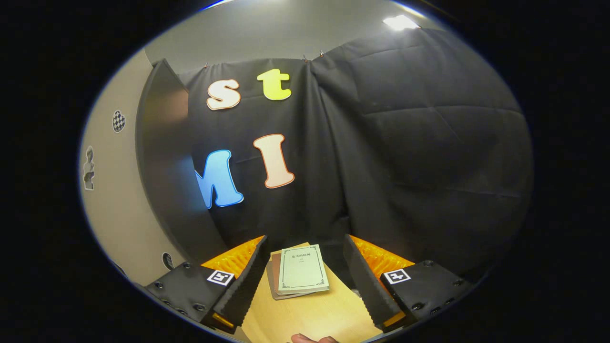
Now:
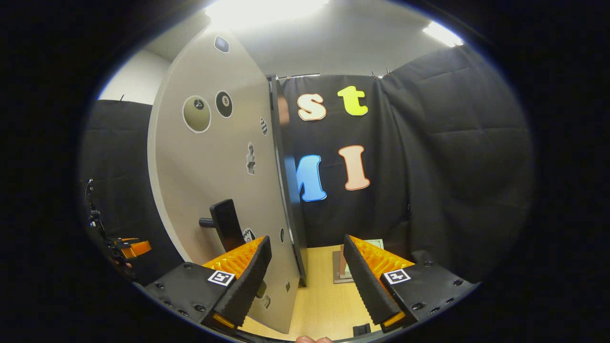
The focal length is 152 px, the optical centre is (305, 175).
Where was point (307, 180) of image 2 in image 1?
[217, 181]
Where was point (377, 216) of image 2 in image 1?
[310, 214]
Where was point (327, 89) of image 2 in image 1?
[246, 74]
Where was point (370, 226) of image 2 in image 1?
[305, 228]
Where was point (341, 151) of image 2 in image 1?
[256, 143]
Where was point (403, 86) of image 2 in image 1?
[336, 66]
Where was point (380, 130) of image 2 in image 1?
[305, 115]
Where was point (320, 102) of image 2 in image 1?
[235, 88]
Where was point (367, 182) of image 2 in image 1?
[291, 176]
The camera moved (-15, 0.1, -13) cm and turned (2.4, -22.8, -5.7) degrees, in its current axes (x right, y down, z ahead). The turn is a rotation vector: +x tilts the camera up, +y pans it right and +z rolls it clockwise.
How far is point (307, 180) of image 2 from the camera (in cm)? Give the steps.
In image 1: (217, 181)
Lens distortion: too large to triangulate
Depth ≈ 88.7 cm
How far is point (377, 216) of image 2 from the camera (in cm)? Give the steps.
In image 1: (310, 214)
Lens distortion: too large to triangulate
Depth ≈ 89.8 cm
